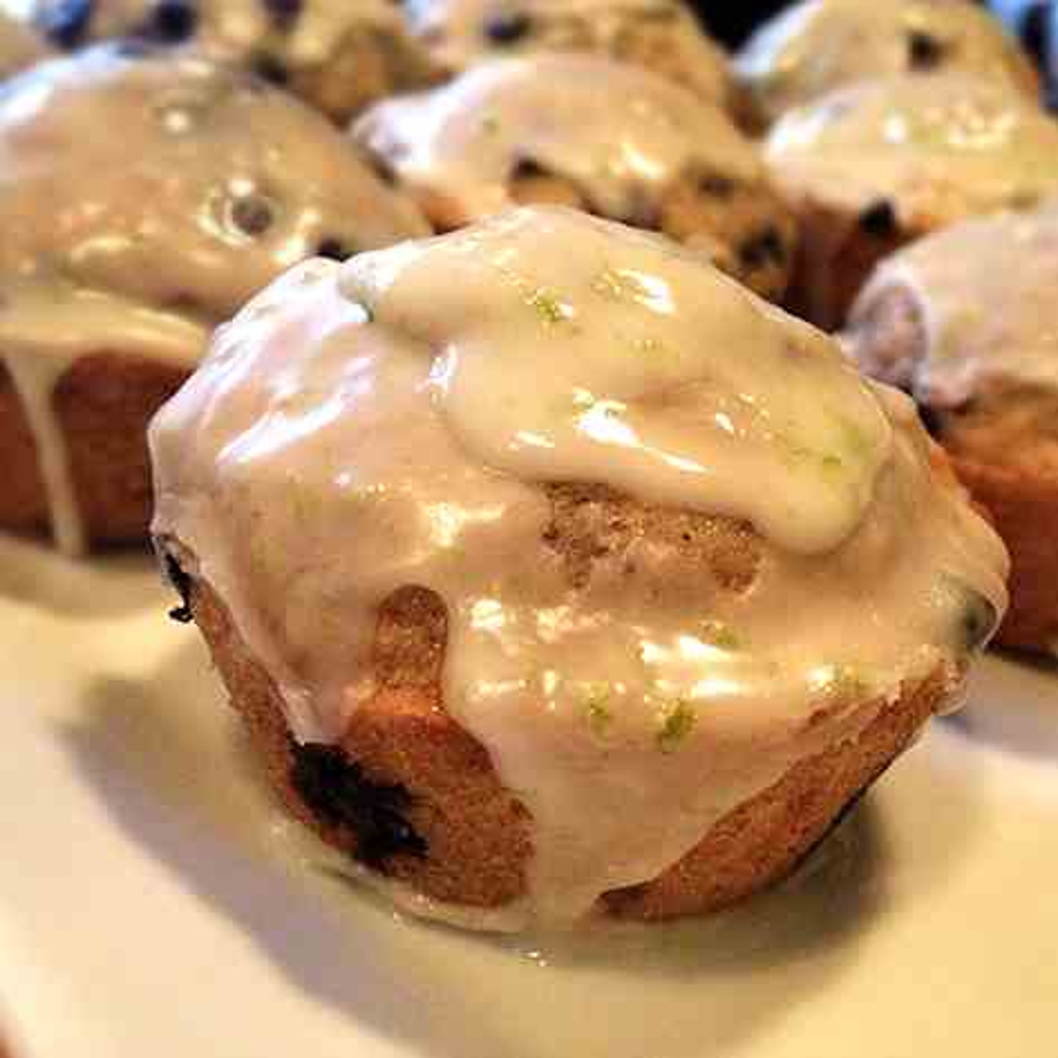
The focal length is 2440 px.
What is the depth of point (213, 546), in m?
0.20
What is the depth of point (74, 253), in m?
0.25
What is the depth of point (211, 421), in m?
0.20
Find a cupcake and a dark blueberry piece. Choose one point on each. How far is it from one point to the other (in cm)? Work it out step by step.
Cupcake: pixel (560, 569), depth ≈ 19.2 cm
Dark blueberry piece: pixel (354, 804), depth ≈ 20.2 cm
Gap across the image ≈ 2.6 cm
Depth gap = 20.2 − 19.2 = 1.0 cm
Distance = √(gap across the image² + depth gap²) = √(2.6² + 1.0²) = 2.8 cm
